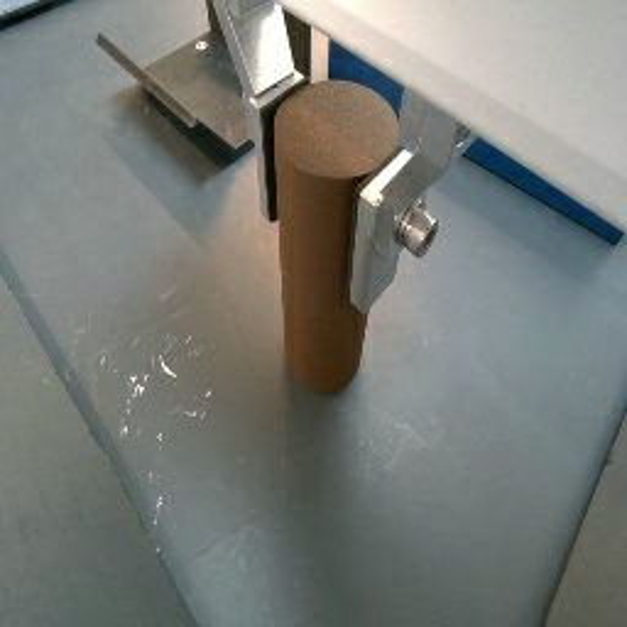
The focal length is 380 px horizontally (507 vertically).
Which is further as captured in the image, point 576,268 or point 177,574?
point 576,268

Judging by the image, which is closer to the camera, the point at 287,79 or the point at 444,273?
the point at 287,79

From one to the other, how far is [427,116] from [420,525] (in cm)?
12.6

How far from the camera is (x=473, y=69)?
0.227 ft

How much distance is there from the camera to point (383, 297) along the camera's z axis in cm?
21.8

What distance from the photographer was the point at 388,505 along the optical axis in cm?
16.7

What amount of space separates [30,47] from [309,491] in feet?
1.28

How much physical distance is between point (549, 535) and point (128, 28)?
43.8cm

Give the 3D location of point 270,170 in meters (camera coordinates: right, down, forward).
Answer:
(-0.013, -0.039, 0.140)

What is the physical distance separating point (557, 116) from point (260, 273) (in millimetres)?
178

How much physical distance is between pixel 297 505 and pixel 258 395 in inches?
1.77

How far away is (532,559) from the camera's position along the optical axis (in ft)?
0.52

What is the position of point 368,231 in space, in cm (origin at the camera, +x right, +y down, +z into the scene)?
(1.8, -1.8, 11.3)

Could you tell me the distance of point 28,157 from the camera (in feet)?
0.90

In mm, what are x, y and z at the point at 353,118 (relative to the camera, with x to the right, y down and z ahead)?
(15, -47, 124)

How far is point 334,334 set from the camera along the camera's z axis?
0.16m

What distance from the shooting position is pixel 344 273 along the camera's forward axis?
5.49 inches

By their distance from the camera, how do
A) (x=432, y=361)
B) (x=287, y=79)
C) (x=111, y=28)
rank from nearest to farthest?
1. (x=287, y=79)
2. (x=432, y=361)
3. (x=111, y=28)

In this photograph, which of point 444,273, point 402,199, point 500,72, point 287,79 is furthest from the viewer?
point 444,273

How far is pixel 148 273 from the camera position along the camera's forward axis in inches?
8.90

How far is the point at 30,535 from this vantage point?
130 mm

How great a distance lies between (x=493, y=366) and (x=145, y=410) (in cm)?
17.7

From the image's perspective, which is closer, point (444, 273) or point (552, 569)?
point (552, 569)
